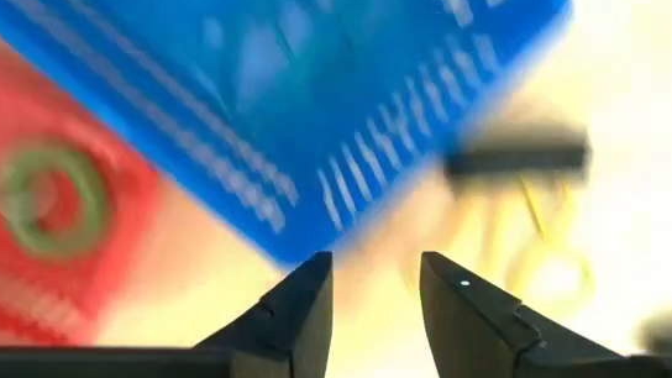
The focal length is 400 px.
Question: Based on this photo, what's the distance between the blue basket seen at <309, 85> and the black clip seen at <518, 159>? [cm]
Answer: 9.1

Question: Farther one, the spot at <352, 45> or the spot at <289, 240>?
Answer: spot at <352, 45>

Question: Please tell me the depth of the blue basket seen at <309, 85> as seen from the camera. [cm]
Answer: 16.3

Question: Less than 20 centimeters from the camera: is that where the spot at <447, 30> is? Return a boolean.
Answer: True

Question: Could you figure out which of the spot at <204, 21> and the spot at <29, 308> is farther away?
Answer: spot at <29, 308>

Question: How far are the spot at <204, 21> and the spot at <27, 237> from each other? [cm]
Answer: 13.0

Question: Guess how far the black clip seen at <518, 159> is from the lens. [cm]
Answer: 16.6

